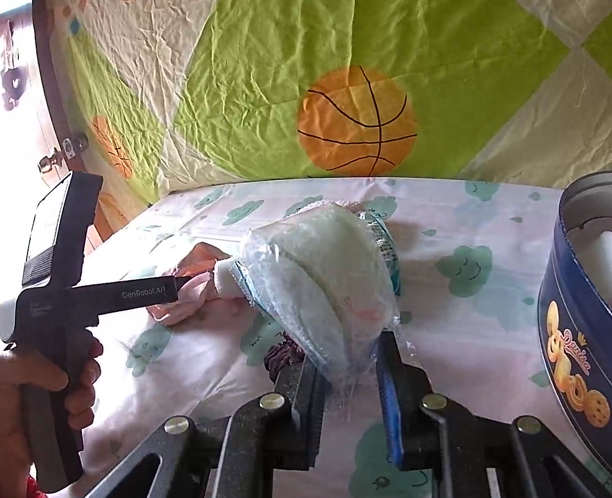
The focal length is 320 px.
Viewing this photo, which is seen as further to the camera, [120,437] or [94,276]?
[94,276]

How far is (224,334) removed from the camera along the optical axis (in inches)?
9.16

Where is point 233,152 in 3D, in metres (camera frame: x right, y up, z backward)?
(-0.111, 0.144, -0.449)

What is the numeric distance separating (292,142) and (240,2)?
20.3 centimetres

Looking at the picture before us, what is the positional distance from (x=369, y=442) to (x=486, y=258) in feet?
0.555

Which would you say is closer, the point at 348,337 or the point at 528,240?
the point at 348,337

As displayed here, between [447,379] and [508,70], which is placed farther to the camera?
[508,70]

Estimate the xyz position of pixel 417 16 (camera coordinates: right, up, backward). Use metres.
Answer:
(0.097, 0.225, -0.226)

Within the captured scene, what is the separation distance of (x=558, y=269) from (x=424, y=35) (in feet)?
0.809

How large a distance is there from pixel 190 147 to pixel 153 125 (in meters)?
0.098

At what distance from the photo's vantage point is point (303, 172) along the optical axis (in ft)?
1.411

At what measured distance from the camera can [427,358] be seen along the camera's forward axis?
167mm

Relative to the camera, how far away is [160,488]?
46 mm

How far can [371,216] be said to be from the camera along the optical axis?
0.236 m

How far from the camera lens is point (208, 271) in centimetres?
25.5

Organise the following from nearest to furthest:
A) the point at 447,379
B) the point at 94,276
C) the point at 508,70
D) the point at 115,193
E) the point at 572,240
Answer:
the point at 447,379 → the point at 572,240 → the point at 508,70 → the point at 94,276 → the point at 115,193

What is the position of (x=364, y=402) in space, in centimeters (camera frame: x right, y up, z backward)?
(3.0, -8.4, -15.6)

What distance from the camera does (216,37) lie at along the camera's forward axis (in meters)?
0.331

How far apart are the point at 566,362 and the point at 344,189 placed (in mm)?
323

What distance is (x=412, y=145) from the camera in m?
0.333

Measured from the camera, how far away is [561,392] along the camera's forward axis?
0.108 metres

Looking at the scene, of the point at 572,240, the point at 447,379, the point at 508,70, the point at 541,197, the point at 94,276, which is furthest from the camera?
the point at 94,276

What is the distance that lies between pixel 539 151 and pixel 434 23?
18.2cm
